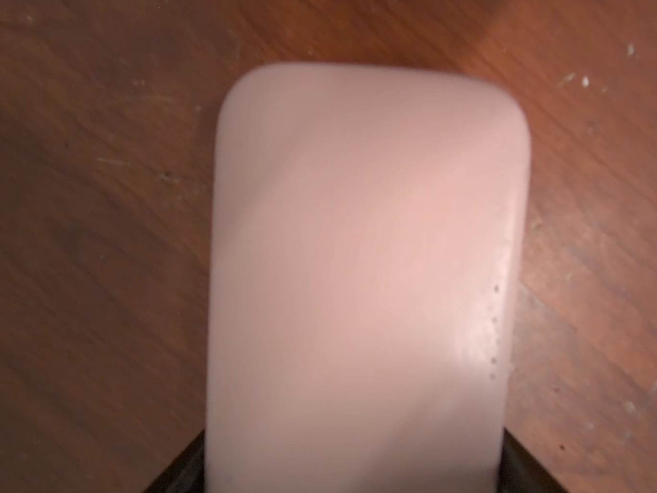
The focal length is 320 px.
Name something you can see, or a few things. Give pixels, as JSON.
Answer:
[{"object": "case", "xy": [365, 277]}]

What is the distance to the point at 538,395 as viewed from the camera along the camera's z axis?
0.098m

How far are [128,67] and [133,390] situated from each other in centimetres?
9.6

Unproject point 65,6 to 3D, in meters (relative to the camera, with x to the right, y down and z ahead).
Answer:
(-0.078, -0.068, 0.104)

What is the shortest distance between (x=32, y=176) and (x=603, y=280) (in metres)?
0.182

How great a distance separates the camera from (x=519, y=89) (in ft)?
0.300

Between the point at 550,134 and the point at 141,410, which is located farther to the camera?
the point at 141,410

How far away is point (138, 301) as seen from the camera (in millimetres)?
110

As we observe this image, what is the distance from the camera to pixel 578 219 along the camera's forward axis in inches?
3.65

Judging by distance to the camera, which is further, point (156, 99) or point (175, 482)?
point (156, 99)

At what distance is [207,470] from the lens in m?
0.075

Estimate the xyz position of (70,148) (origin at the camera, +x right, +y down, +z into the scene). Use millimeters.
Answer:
(-80, -29, 108)

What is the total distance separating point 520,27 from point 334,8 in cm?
5.5

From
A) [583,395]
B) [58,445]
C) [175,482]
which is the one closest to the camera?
[175,482]

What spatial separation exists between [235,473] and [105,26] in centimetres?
12.2

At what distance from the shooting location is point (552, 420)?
0.099 m

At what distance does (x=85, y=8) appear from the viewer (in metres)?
0.103

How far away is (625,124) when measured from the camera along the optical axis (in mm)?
89
